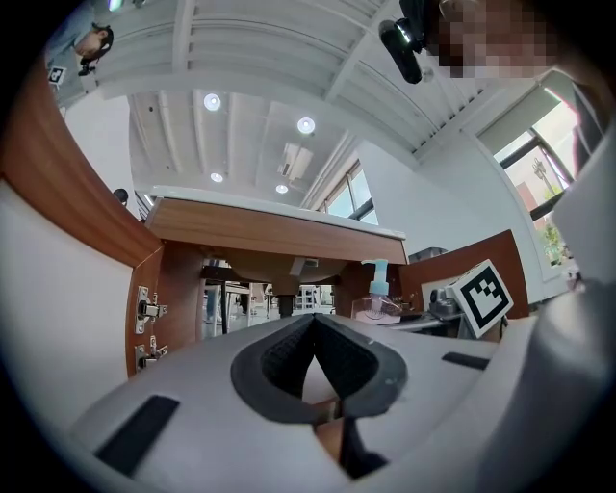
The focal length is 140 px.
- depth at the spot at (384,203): 2.84 meters.
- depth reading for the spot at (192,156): 4.79 meters.
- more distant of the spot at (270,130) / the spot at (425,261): The spot at (270,130).
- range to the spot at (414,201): 2.19 meters.
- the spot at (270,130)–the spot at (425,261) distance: 5.93 meters.
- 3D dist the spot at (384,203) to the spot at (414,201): 0.70 meters.
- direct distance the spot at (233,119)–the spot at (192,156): 2.75 meters.
